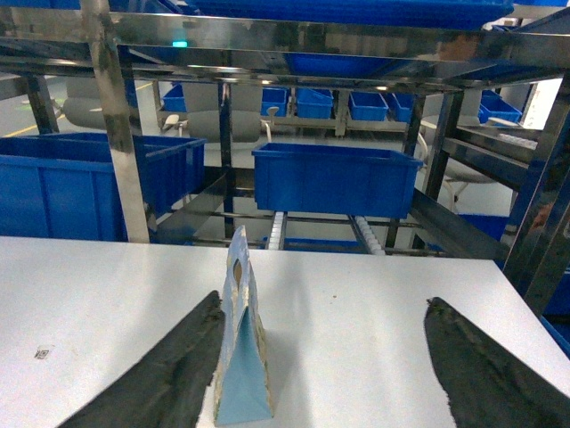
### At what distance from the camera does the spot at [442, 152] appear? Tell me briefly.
The camera is 116.5 cm from the spot at [442, 152].

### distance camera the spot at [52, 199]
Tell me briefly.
Looks like 66.4 cm.

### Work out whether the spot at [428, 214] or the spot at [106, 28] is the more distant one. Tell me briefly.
It's the spot at [428, 214].

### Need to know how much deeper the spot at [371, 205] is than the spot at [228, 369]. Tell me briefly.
Depth difference is 71.3 cm.

